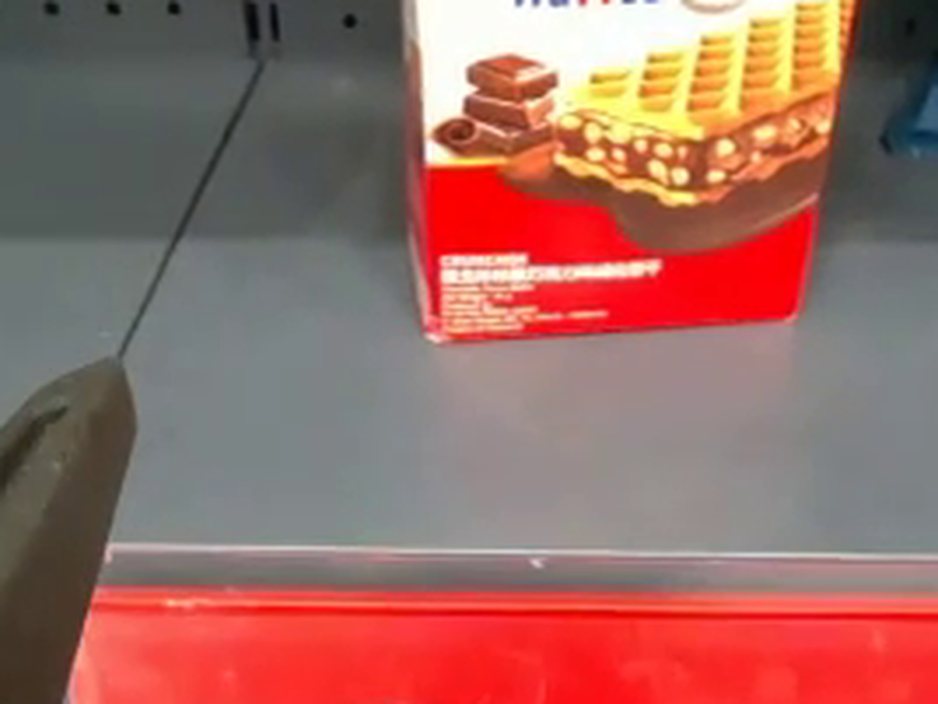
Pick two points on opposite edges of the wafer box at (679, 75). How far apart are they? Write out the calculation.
Actual size ≈ 11.2 cm
Endpoints: (411, 75), (841, 75)
Size in pixels = 841 − 411 = 430 px
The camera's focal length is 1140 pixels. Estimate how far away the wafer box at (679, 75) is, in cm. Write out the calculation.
Depth = focal length × actual size / size in pixels = 1140 × 11.2 / 430 = 29.7 cm
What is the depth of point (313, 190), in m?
0.39
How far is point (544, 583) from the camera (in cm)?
26.5
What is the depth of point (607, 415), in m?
0.30
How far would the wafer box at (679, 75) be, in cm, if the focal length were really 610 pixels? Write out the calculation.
Depth = focal length × actual size / size in pixels = 610 × 11.2 / 430 = 15.9 cm
